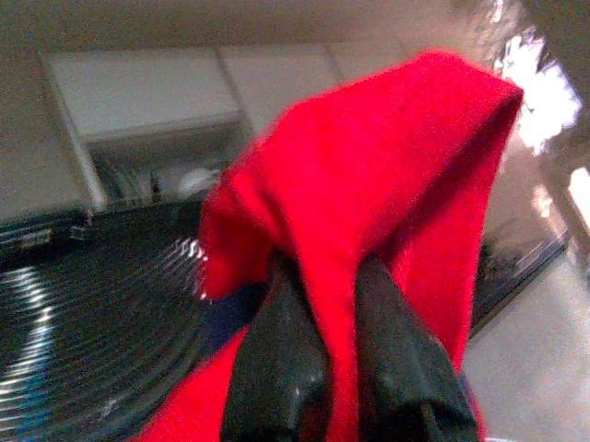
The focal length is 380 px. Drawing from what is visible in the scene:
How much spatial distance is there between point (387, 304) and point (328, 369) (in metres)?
0.015

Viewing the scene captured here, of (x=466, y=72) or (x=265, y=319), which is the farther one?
(x=466, y=72)

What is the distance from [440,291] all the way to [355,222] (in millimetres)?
49

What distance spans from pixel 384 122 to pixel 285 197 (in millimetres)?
32

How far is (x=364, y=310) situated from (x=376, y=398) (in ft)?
0.048

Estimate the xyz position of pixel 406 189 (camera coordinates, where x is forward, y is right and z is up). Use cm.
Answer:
(8.4, 2.4, 0.7)

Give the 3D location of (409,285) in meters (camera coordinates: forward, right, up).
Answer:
(0.110, 0.033, -0.019)

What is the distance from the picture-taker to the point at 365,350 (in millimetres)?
60

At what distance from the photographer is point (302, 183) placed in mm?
79

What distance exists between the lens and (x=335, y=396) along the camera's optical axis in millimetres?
60

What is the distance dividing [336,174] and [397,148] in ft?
0.057

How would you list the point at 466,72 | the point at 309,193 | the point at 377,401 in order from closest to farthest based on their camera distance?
1. the point at 377,401
2. the point at 309,193
3. the point at 466,72

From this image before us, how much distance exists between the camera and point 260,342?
63 millimetres

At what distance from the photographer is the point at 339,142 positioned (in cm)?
8.6

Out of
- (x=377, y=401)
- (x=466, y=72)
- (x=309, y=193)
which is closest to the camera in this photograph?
(x=377, y=401)

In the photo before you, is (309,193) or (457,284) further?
(457,284)

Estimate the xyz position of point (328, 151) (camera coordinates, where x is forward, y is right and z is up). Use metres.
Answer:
(0.084, 0.007, 0.016)

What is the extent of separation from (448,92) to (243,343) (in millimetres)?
76

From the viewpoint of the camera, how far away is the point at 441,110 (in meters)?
0.091

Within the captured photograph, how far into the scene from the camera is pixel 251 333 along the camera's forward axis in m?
0.066

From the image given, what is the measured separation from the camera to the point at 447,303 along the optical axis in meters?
0.107

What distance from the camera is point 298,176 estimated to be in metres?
0.080
